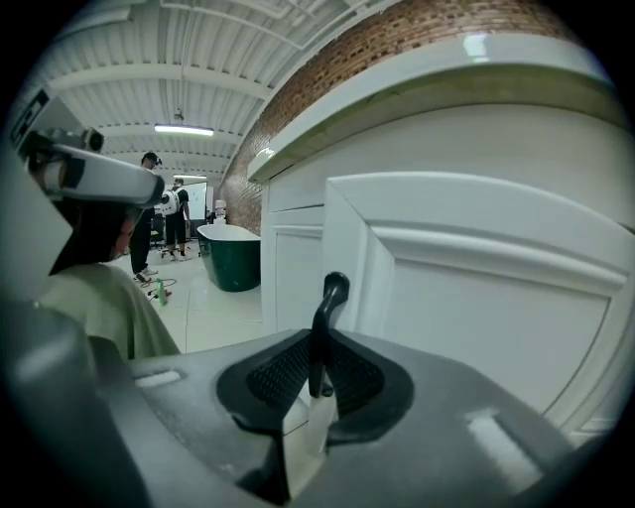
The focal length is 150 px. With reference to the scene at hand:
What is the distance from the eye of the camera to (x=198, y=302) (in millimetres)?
1031

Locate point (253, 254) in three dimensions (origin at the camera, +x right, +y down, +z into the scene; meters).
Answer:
(-0.670, 0.003, 1.431)

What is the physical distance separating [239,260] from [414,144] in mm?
1485

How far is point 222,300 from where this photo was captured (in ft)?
3.787

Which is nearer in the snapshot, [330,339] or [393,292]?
[330,339]

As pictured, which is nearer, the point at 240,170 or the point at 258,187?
the point at 258,187

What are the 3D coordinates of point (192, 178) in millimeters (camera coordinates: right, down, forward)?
(-4250, -2545, 3795)

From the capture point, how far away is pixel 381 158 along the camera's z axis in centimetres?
14.3

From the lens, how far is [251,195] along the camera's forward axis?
6.293 ft

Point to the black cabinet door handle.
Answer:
(323, 316)

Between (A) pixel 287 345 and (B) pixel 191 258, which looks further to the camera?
(B) pixel 191 258

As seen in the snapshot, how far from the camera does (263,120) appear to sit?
65.13 inches

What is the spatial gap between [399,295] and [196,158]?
5.619m

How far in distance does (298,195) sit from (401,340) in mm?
275

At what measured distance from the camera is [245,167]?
7.122 feet

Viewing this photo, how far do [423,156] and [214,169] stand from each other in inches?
235.15

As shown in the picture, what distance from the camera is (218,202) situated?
3.006 metres

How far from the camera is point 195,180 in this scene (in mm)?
3887
